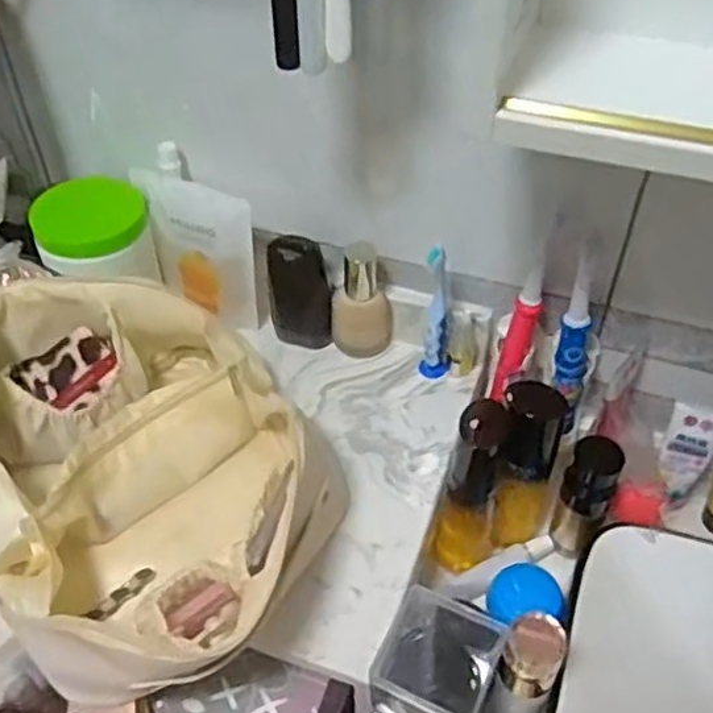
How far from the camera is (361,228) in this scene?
2.122 ft

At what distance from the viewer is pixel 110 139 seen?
65.6cm

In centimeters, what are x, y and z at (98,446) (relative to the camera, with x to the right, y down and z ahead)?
(-18.0, 6.2, 56.1)

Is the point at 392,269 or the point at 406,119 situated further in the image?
the point at 392,269

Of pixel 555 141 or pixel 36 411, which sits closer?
pixel 555 141

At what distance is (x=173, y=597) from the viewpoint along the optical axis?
1.548ft

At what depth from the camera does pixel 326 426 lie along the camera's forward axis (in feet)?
2.110

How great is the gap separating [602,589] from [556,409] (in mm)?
164

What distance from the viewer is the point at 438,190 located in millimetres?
596

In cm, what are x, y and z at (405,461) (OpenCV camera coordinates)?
(3.8, 8.1, 62.1)

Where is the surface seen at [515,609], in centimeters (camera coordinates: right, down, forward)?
(12.1, 19.1, 61.0)

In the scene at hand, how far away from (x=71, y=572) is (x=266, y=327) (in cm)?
27.0

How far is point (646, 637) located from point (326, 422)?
0.995 feet

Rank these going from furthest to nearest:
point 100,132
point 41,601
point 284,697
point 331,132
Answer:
point 100,132 → point 331,132 → point 284,697 → point 41,601

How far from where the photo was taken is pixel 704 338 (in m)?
0.624

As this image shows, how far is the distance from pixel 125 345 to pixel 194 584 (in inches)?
8.15

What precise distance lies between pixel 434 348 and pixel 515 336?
0.219 feet

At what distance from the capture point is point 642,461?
65.8 centimetres

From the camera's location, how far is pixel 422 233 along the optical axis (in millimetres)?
630

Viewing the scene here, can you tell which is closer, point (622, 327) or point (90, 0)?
point (90, 0)

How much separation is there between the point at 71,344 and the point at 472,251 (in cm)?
31.6

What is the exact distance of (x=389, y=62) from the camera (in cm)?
53.7

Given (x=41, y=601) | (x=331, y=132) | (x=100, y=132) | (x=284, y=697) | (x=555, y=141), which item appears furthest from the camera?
(x=100, y=132)
